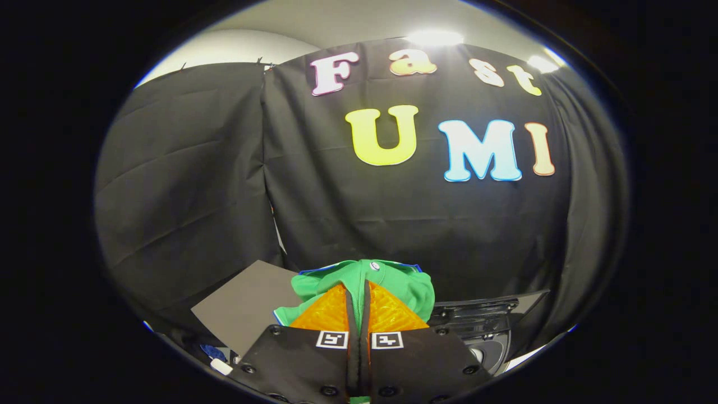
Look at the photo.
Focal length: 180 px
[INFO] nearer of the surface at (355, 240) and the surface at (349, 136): The surface at (349, 136).
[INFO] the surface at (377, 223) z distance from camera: 857 mm.
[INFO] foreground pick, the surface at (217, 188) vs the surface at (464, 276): The surface at (217, 188).
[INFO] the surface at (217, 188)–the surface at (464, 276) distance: 1321 mm.
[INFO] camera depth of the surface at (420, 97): 644 mm.
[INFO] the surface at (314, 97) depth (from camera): 730 mm.
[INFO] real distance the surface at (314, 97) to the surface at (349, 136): 315 mm.
